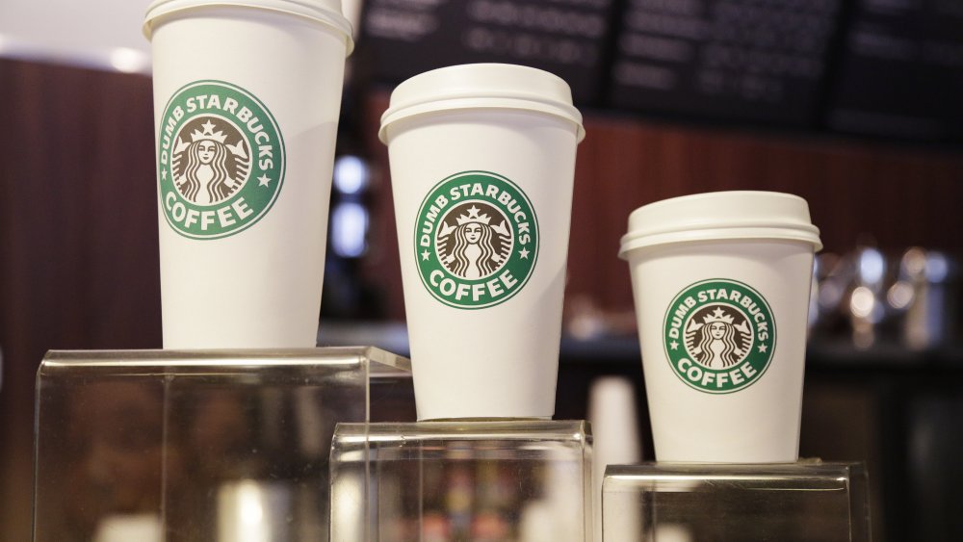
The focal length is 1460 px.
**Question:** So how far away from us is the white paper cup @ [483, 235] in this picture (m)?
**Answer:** approx. 0.634 m

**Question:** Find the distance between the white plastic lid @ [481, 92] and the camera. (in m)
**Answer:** approx. 0.645 m

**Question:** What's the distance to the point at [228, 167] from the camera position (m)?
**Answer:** approx. 0.630 m

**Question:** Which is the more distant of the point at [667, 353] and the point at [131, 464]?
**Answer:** the point at [667, 353]

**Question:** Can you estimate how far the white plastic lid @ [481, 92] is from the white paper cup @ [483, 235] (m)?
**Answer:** approx. 0.064 m

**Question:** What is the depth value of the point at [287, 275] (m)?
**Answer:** approx. 0.650 m

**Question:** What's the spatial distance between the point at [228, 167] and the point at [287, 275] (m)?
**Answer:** approx. 0.056 m

